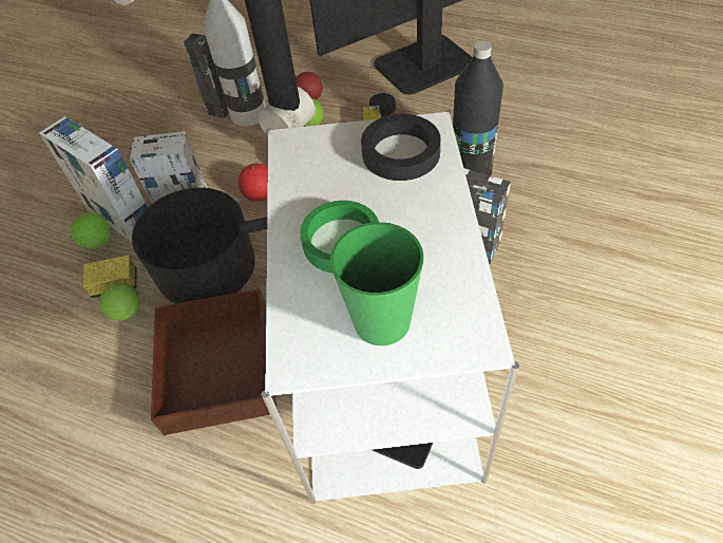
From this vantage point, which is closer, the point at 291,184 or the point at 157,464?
the point at 291,184

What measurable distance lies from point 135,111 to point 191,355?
0.737 m

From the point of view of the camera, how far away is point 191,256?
4.010ft

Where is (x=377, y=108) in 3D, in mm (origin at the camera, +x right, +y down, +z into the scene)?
(36, -368, 1393)

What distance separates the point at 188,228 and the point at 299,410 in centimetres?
58.0

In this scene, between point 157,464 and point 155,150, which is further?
point 155,150

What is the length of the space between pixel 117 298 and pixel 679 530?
3.196ft

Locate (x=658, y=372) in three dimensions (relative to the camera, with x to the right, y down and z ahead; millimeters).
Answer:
(494, 168, 999)

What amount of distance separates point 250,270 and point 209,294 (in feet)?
0.312

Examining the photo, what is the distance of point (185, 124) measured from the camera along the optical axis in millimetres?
1480

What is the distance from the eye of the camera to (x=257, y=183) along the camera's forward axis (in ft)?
4.105

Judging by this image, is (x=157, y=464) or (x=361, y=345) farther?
(x=157, y=464)

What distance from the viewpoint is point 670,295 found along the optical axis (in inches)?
42.87

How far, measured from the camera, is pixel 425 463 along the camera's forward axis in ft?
3.057

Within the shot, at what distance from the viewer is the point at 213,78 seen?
1.400m

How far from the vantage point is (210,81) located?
1405 millimetres

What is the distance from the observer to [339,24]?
134.6 centimetres
